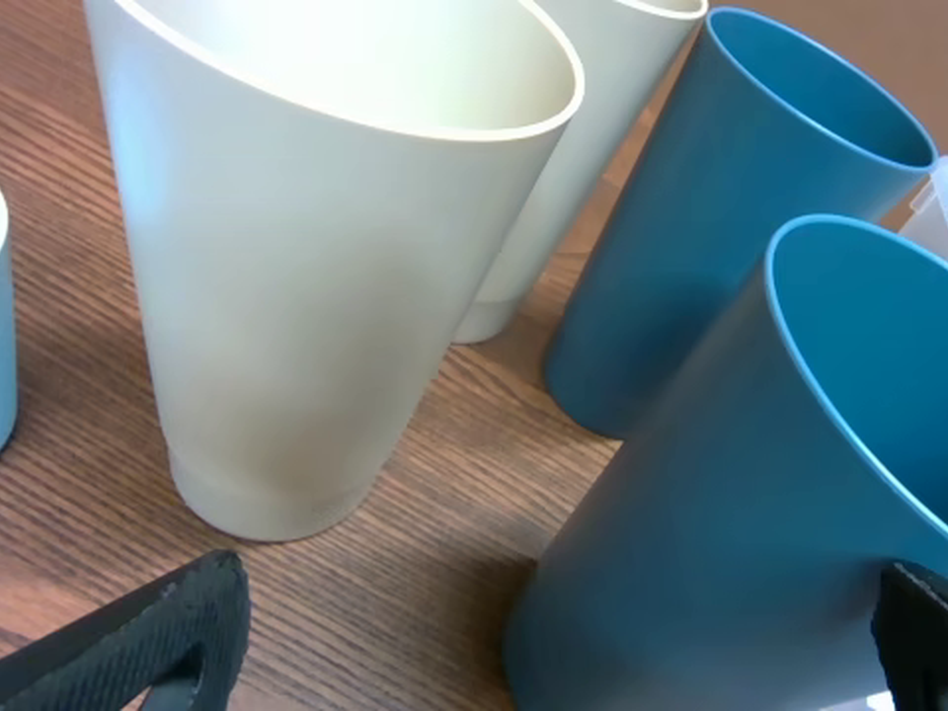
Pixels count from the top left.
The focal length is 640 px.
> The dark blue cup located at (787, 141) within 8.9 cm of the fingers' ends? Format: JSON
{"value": false}
